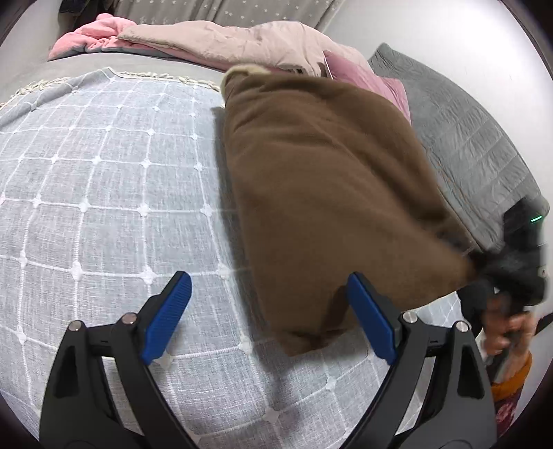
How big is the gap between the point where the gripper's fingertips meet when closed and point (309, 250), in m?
0.031

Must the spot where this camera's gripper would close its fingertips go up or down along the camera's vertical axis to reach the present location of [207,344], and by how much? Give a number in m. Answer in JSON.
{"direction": "down", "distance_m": 0.058}

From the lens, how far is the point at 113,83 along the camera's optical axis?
275 mm

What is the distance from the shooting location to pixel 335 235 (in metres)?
0.127

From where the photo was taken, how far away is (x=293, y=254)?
0.129 meters

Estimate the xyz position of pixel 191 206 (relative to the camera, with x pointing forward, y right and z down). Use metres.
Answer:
(0.209, -0.079, -0.016)

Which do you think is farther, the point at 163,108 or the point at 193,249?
the point at 163,108

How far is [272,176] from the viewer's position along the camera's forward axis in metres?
0.152

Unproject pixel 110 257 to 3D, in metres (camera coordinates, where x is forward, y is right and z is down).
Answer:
(0.139, -0.131, 0.029)

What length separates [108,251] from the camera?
140 mm

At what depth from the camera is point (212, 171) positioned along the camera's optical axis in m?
0.254

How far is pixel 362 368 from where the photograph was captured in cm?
17.4

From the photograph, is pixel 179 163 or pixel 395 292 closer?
pixel 395 292

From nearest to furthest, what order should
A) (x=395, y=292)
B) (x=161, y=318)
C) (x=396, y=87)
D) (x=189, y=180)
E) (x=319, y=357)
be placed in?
(x=161, y=318)
(x=395, y=292)
(x=319, y=357)
(x=189, y=180)
(x=396, y=87)

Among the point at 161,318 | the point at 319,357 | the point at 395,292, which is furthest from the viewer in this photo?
the point at 319,357

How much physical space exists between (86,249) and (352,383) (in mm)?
278

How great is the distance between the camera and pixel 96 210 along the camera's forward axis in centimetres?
15.2

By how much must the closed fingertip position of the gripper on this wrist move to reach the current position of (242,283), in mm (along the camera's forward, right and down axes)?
(54, -23, 20)

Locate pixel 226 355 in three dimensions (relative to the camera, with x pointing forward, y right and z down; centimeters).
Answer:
(13.9, -3.2, 10.3)

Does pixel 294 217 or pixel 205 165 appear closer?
pixel 294 217

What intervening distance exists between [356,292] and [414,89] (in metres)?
1.608

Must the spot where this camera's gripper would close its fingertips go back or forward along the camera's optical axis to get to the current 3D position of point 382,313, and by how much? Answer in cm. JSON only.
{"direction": "back", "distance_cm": 5.7}

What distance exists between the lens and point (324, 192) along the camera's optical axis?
13.5 cm

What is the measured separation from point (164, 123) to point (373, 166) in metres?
0.287

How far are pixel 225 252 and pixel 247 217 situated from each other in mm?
58

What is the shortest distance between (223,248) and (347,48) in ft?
3.671

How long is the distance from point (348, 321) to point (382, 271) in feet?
0.125
